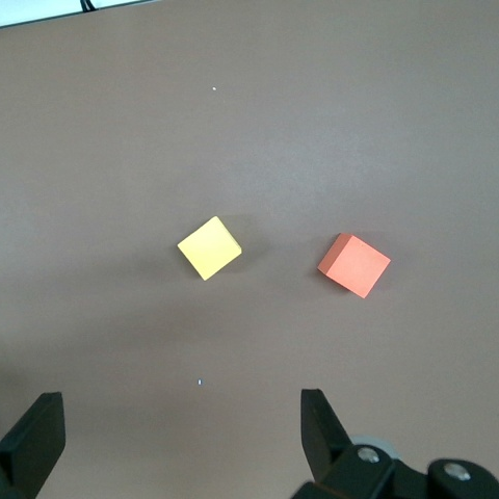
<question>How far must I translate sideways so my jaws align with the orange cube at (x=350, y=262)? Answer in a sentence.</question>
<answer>The TCP must translate sideways to align with the orange cube at (x=350, y=262), by 0.199 m right.</answer>
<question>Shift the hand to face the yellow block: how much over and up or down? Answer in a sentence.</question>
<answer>You point straight at the yellow block after moving 0.016 m right and 0.020 m up.</answer>
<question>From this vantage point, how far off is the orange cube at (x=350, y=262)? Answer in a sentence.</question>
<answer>From the look of it, the orange cube at (x=350, y=262) is 0.525 m from the camera.</answer>
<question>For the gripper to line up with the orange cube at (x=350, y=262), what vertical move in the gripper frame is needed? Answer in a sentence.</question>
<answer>The up/down offset of the orange cube at (x=350, y=262) from the tool axis, in the gripper frame, is 0.003 m up.</answer>
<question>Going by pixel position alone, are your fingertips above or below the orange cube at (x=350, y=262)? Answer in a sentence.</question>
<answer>In the image, the fingertips are below the orange cube at (x=350, y=262).</answer>
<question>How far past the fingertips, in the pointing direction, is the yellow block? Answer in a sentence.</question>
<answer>Along the tool axis, the yellow block sits beyond the tool tip by 0.370 m.</answer>
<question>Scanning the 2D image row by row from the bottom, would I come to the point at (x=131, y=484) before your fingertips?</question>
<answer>Yes.</answer>
